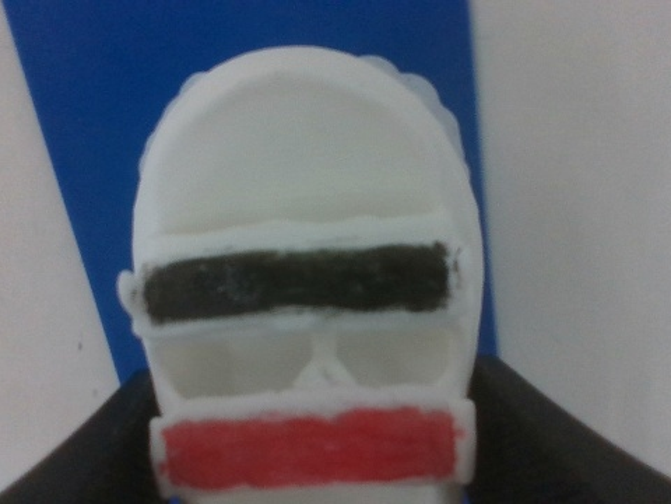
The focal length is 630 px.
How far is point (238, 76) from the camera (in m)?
0.110
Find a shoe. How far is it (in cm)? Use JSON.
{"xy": [302, 182], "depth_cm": 10.3}
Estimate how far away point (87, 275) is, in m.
0.161
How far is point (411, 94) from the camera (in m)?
0.148
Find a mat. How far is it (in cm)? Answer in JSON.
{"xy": [94, 84], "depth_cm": 14.5}
